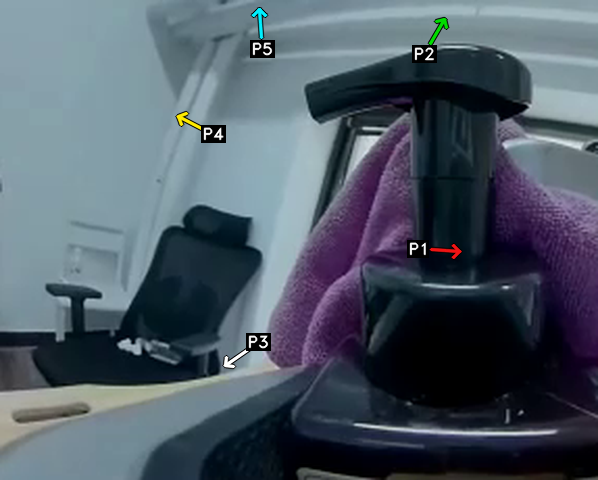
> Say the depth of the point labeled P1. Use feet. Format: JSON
{"estimate_ft": 0.2}
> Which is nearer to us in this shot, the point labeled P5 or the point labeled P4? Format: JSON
{"estimate": "point labeled P5"}
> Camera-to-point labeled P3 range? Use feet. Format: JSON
{"estimate_ft": 5.3}
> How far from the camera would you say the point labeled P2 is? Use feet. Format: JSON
{"estimate_ft": 3.3}
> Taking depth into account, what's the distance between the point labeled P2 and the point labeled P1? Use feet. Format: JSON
{"estimate_ft": 4.6}
